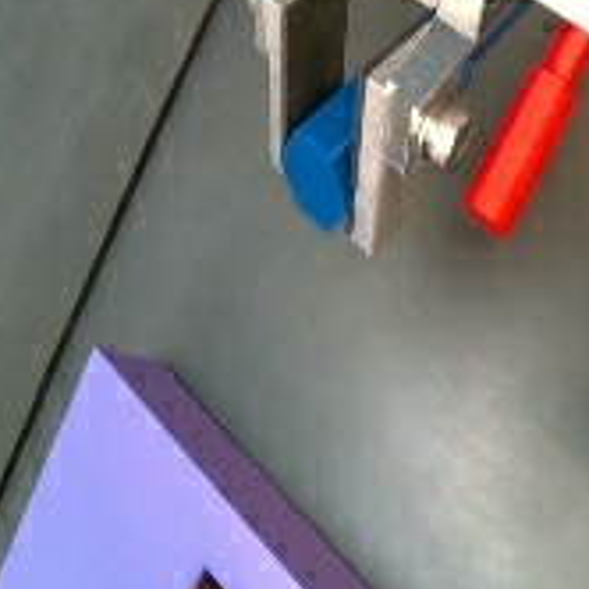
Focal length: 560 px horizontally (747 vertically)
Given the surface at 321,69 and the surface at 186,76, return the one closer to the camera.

the surface at 321,69

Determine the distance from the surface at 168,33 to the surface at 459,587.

279 mm

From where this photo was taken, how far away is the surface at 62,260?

347 mm

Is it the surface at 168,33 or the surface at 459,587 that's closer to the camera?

the surface at 459,587

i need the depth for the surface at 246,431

301 mm

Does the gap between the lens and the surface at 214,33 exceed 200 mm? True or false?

true

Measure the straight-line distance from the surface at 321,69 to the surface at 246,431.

187 mm

